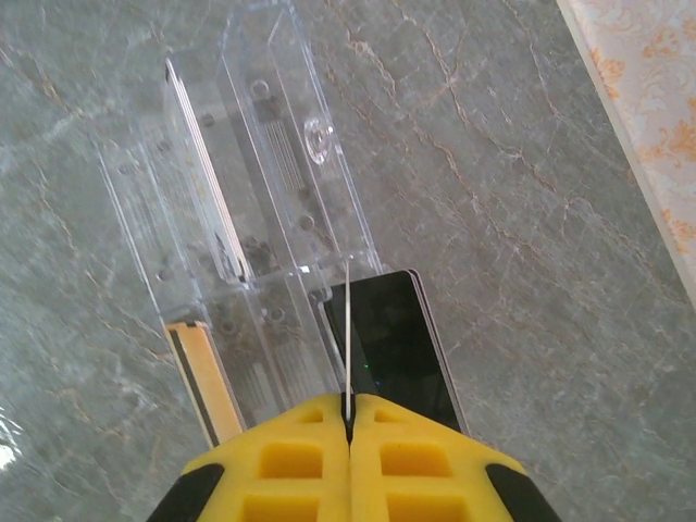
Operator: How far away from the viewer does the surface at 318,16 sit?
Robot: 0.260 meters
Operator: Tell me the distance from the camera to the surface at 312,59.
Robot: 0.259 meters
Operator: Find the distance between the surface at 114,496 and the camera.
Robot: 0.229 meters
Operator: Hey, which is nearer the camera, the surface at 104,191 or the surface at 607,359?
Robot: The surface at 104,191
